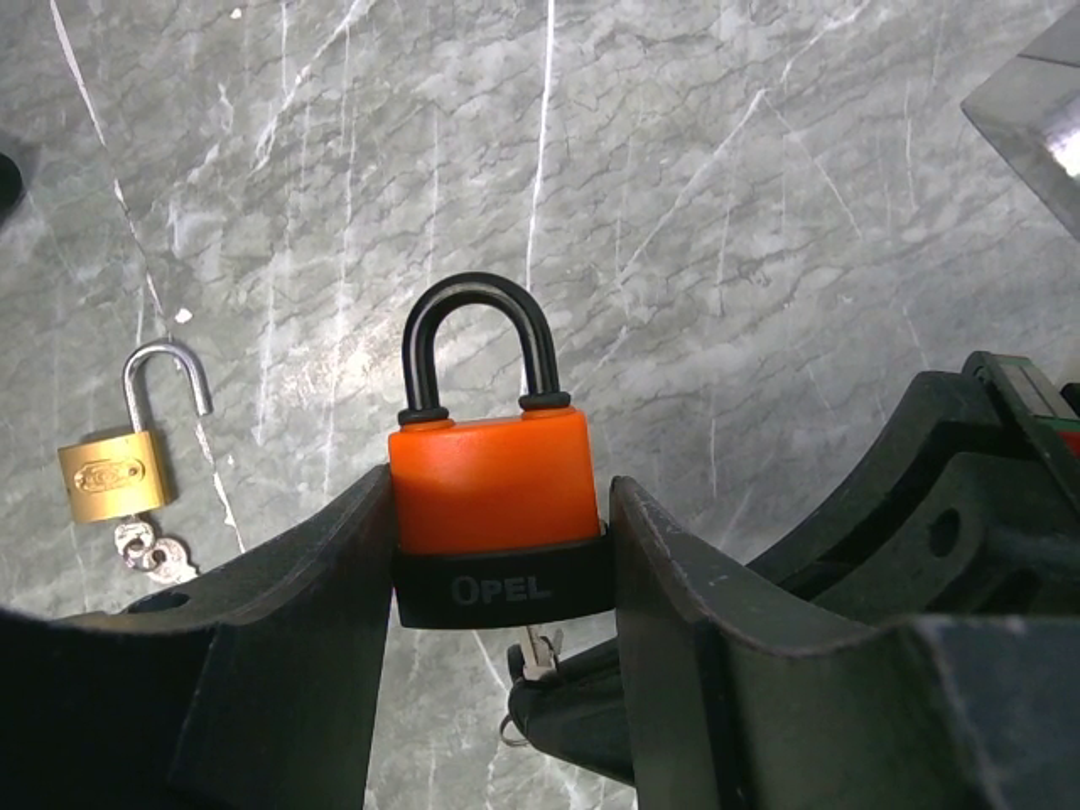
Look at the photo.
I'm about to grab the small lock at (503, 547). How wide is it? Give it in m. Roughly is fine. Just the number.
0.04
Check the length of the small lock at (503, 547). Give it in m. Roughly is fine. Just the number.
0.07
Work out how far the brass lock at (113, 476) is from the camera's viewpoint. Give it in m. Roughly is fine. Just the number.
0.26
